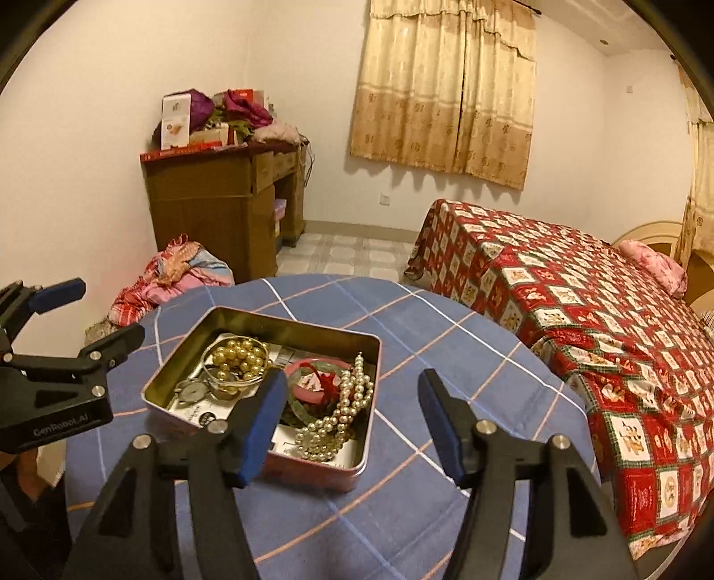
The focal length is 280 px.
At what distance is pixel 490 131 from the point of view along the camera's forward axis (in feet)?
5.365

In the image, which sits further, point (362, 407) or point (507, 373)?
point (507, 373)

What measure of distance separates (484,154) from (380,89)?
96.5 cm

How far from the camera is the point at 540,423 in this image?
0.230 metres

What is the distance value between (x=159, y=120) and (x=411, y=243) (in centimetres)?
212.0

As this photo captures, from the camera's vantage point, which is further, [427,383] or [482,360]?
[482,360]

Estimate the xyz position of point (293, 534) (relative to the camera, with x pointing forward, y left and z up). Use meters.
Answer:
(0.149, 0.042, -0.175)

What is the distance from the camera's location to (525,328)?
48.7 cm

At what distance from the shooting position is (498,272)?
646mm

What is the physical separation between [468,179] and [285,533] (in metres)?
2.451

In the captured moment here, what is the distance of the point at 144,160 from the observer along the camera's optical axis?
2.901 ft

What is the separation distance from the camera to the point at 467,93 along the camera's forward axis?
151.4 centimetres

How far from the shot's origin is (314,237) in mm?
2272

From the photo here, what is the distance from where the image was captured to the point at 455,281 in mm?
977

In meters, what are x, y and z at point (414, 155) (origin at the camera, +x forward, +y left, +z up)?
(1.868, -0.514, 1.156)

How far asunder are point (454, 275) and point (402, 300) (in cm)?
68.1

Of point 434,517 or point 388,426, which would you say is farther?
point 388,426

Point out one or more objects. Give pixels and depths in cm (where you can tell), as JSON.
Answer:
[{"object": "thin silver bangle", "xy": [209, 357]}, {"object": "red knotted tassel", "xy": [328, 379], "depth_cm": 22.6}, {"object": "blue plaid cloth", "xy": [446, 357], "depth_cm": 32.5}]
